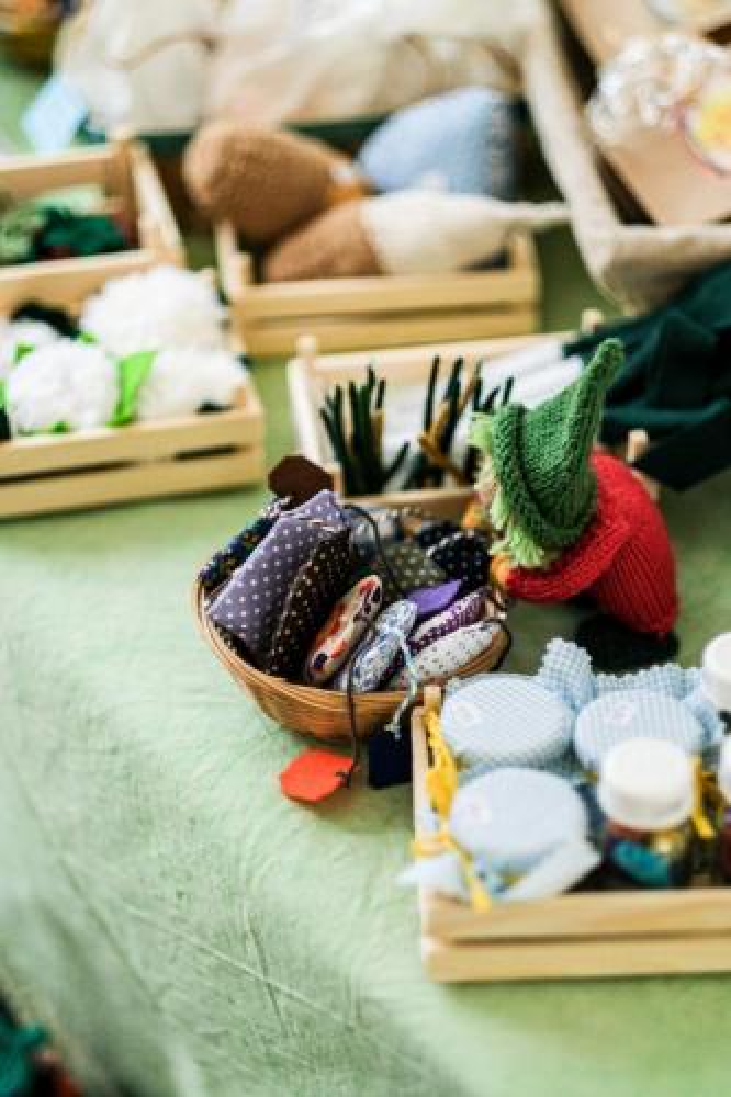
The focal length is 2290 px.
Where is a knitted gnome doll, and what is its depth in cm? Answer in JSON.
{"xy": [578, 521], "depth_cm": 147.3}
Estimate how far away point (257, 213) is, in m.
1.89
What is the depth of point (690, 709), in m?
1.38
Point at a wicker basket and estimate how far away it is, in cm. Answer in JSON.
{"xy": [319, 700], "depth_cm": 142.7}
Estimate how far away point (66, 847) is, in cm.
168.9
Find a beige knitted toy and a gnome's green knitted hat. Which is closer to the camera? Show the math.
Beige knitted toy: pixel (405, 235), depth ≈ 183.0 cm
Gnome's green knitted hat: pixel (549, 455), depth ≈ 143.5 cm
Compare the depths: 143.5 < 183.0
Closer to the camera: gnome's green knitted hat
